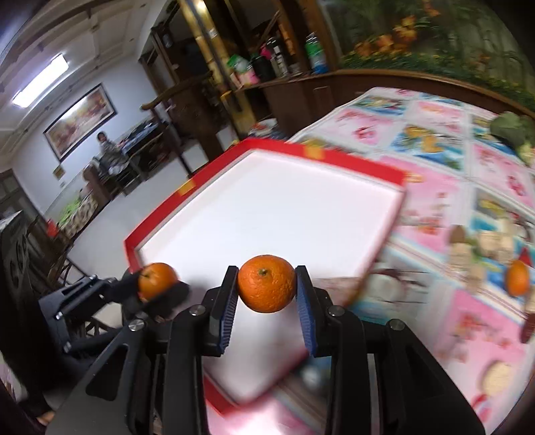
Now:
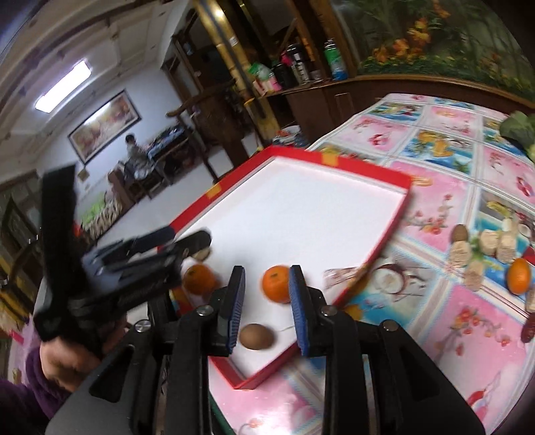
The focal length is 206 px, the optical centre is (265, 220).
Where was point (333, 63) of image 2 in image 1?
[314, 56]
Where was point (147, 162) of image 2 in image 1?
[121, 157]
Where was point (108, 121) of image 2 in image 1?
[84, 116]
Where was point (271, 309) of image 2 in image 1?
[255, 323]
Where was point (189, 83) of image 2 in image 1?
[166, 76]
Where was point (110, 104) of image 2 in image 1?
[86, 98]
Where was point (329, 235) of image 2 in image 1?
[316, 236]
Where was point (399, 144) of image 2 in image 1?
[386, 138]
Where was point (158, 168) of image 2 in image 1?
[133, 164]
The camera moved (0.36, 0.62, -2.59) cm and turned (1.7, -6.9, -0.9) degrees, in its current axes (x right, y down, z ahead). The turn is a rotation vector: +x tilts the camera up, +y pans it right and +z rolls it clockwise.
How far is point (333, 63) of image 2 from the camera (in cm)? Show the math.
In image 1: (314, 56)
Lens distortion: too large to triangulate
Estimated depth ≈ 103.6 cm
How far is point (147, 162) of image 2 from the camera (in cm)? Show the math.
In image 1: (121, 157)
Lens distortion: too large to triangulate
Estimated depth ≈ 314.5 cm
